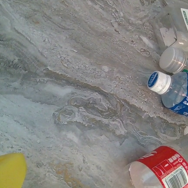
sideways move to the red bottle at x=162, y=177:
0.06 m to the right
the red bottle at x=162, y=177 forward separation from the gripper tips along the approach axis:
0.06 m
